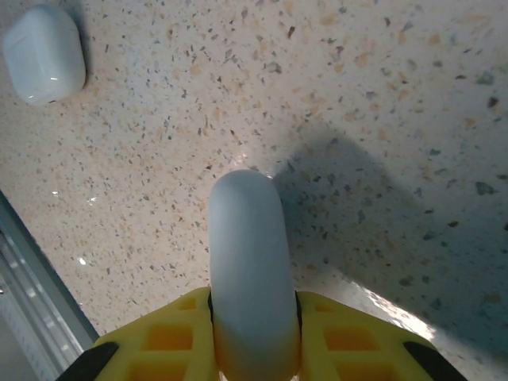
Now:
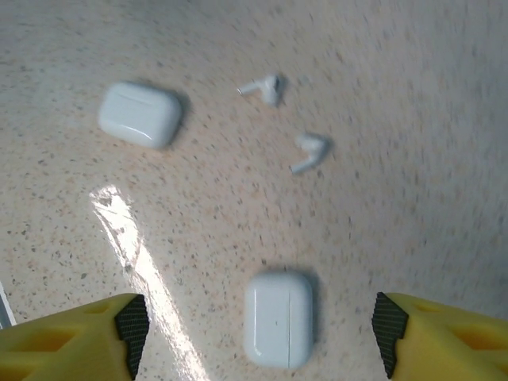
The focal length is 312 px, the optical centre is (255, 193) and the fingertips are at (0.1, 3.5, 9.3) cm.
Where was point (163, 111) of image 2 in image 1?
[39, 31]
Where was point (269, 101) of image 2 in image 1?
out of view
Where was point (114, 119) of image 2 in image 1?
[23, 84]
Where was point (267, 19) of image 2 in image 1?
out of view
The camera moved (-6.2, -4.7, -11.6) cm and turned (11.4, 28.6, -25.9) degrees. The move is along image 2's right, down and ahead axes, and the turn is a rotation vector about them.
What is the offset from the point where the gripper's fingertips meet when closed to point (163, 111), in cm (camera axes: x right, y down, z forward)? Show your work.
Match in image 1: (39, 31)
Lens distortion: small
Without the rotation = (39, 31) rotated by (-11.4, -28.6, 25.9) degrees = (-112, -110)
Parallax in x = -112 − 163 = -275 px
Pixels from centre = -112 − 255 = -367 px
Depth = (focal length × move right − pixels from centre × move ahead) ÷ parallax = (312 × (-6.2) − (-367) × (-11.6)) ÷ (-275) = (-1934.4 − 4257.2) ÷ (-275) = -6191.6 ÷ (-275) = 22.5 cm
Right of the camera = (x − centre x) × depth ÷ focal length = (163 − 255) × 22.5 ÷ 312 = -6.6 cm
Down from the camera = (y − centre y) × depth ÷ focal length = (111 − 193) × 22.5 ÷ 312 = -5.9 cm
From the fingertips = (right, down, depth) − fingertips = (-6.6, -5.9, 22.5) − (0.1, 3.5, 9.3) = (-6.7, -9.4, 13.2) cm
Between the fingers? no
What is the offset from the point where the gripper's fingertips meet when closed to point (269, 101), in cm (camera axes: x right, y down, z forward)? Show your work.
Match in image 1: out of view, so can't triangulate
Estimated depth ≈ 22.9 cm
Right of the camera = (x − centre x) × depth ÷ focal length = (269 − 255) × 22.9 ÷ 312 = 1.0 cm
Down from the camera = (y − centre y) × depth ÷ focal length = (101 − 193) × 22.9 ÷ 312 = -6.8 cm
From the fingertips = (right, down, depth) − fingertips = (1.0, -6.8, 22.9) − (0.1, 3.5, 9.3) = (0.9, -10.3, 13.6) cm
Between the fingers? no
